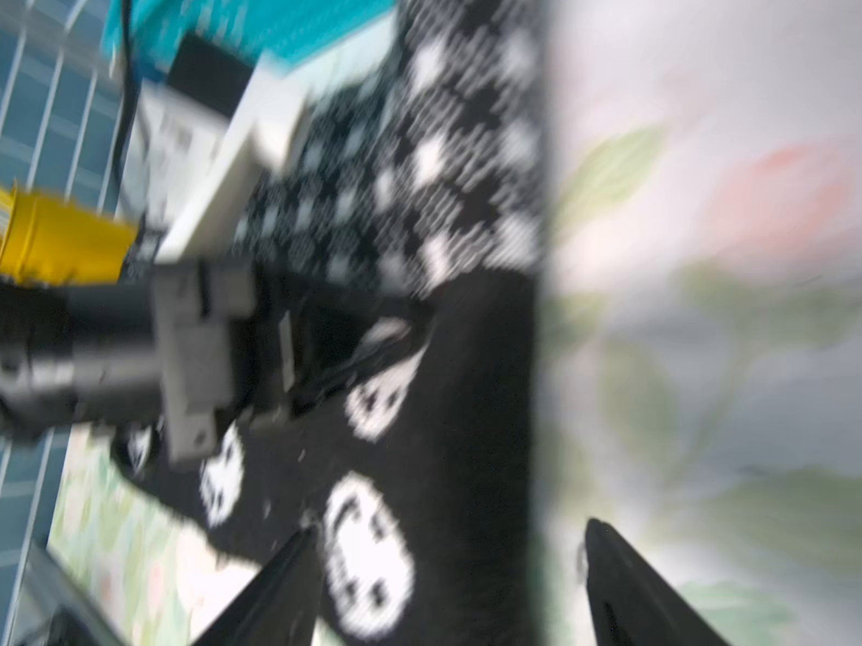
The distance separating the teal basket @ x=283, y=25 from the fingertips is 376 mm.
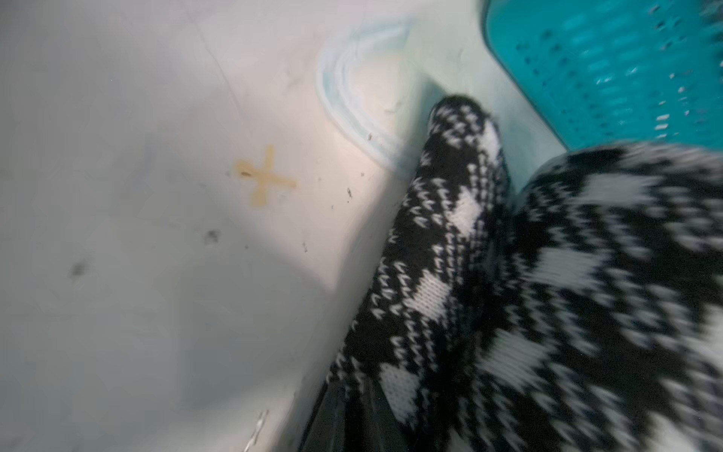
The distance separating the teal basket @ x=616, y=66 from the fingertips is 201 mm.
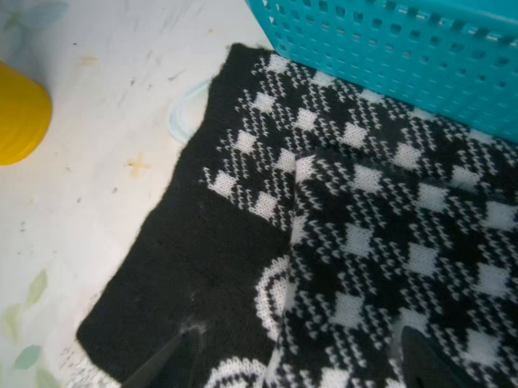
The distance separating the teal basket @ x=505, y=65 from the fingertips is 171 mm.
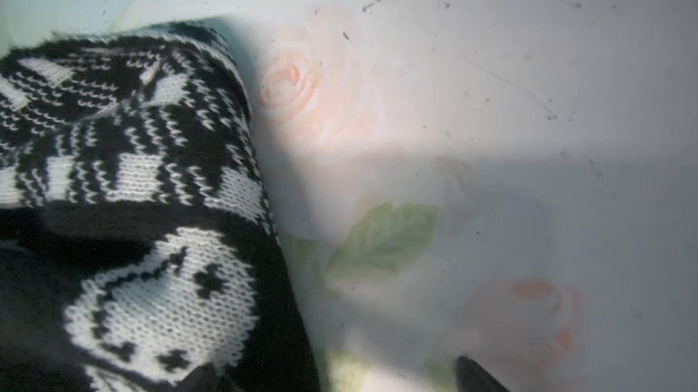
The distance separating the long black-and-white knitted scarf from the fingertips is 124 mm.
